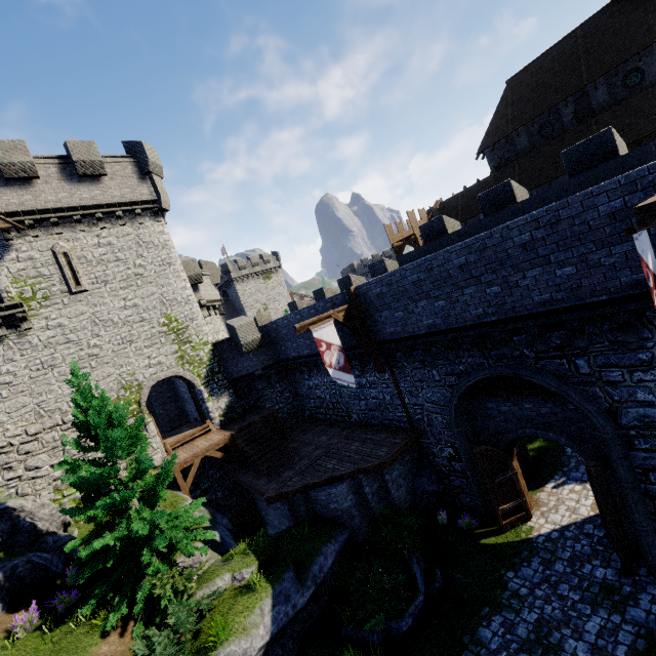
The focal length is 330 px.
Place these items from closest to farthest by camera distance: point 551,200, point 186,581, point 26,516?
point 186,581
point 551,200
point 26,516

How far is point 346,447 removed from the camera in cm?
1558

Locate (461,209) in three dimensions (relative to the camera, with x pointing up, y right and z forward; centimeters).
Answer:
(1266, 1430, 3506)

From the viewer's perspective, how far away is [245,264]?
187ft

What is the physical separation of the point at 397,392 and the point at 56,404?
1649 cm

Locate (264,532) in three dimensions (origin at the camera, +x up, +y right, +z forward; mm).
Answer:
(-8124, -2504, 13031)

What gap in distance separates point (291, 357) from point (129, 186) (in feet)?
45.3

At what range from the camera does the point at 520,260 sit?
9.01m

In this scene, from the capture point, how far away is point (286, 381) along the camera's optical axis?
73.7ft

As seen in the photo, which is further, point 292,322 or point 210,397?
point 210,397

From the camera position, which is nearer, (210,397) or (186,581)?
(186,581)

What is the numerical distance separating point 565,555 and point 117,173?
27204 mm

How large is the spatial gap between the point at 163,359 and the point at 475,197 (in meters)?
32.8

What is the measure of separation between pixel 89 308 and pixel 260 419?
11.0m

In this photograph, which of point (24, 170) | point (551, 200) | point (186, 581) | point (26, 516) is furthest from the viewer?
point (24, 170)

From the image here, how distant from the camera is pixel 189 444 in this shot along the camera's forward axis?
18.4 metres

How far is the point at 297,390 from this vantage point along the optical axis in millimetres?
22281

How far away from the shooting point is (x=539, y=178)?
28734 millimetres

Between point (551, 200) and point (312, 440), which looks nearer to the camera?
point (551, 200)

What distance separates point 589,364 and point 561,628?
7.19m

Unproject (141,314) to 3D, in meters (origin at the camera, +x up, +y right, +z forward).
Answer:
(0.79, -10.67, 18.81)

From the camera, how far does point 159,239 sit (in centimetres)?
2000

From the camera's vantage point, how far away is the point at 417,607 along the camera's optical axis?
400 inches
